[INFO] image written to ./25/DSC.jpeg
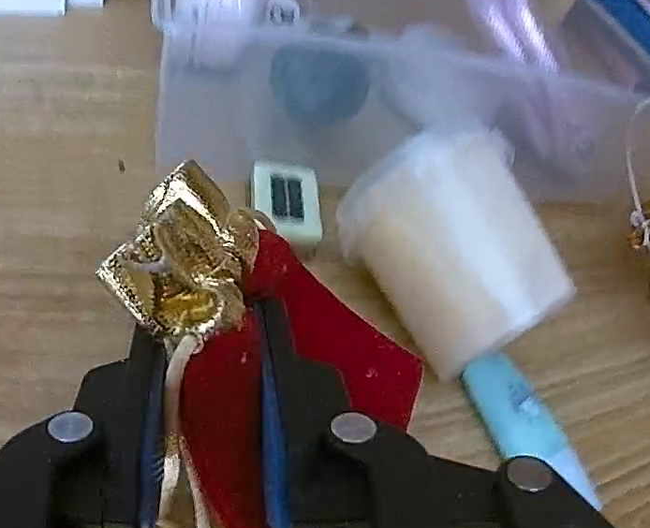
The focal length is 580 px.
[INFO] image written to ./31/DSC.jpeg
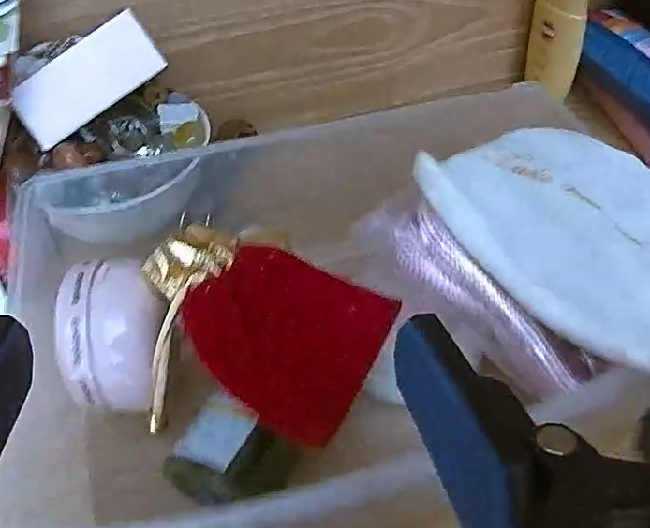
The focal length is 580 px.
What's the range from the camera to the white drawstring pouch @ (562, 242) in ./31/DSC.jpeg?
189 millimeters, roughly.
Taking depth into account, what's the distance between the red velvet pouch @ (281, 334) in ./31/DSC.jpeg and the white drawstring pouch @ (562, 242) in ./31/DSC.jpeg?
I'd say 102 millimeters.
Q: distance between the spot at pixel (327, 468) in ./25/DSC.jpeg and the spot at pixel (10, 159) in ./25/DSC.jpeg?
~184 millimeters
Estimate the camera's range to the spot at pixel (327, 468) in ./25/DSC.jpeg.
Somewhere near 82 millimeters.
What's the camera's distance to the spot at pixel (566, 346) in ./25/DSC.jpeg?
Maybe 227 millimeters.
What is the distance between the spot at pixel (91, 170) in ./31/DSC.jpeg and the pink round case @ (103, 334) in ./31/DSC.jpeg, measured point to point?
About 80 millimeters.
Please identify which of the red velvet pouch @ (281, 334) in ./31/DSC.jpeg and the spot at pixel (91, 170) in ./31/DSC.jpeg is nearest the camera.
The red velvet pouch @ (281, 334) in ./31/DSC.jpeg sits closer.
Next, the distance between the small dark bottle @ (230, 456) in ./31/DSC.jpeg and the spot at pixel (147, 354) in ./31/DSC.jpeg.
It comes to 46 millimeters.
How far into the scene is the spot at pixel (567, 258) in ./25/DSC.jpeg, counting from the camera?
Estimated at 262 millimeters.
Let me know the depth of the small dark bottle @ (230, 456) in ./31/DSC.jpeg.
It's 176 millimeters away.
